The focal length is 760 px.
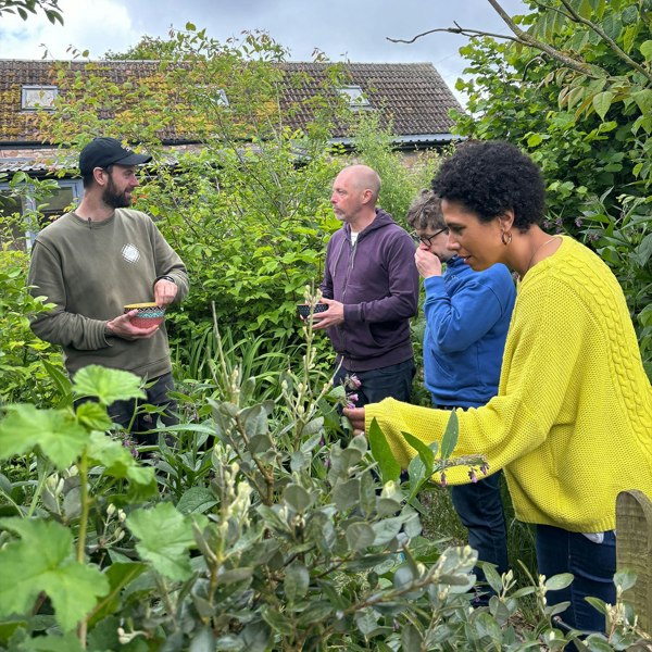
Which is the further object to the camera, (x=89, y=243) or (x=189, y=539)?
(x=89, y=243)

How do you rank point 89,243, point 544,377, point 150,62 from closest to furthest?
point 544,377 → point 89,243 → point 150,62

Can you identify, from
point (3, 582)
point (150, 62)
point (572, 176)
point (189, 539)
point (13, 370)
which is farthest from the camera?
point (150, 62)

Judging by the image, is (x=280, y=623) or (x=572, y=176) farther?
(x=572, y=176)

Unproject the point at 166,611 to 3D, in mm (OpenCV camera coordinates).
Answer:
(-160, 287, 762)

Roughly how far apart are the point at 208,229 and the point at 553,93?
9.66ft

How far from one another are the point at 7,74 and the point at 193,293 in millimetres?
19032

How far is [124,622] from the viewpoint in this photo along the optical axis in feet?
2.41

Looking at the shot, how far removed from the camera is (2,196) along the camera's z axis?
2637 millimetres

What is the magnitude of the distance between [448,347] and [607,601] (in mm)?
1379

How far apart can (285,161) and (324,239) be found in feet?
4.21

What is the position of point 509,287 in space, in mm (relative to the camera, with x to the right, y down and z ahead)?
(792, -167, 3279)

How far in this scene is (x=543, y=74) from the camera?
514cm

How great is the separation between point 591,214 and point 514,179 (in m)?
1.75

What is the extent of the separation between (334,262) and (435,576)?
154 inches

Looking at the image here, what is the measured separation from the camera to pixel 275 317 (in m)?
5.48

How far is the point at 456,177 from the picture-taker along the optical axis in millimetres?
2066

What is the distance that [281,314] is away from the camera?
5.59 meters

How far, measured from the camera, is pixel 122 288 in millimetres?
3766

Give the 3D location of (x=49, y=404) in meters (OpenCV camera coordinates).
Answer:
(-1.28, 0.36, 3.51)

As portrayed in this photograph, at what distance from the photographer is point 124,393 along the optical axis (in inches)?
26.1

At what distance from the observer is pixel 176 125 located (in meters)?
7.03

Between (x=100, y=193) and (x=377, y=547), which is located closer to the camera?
(x=377, y=547)
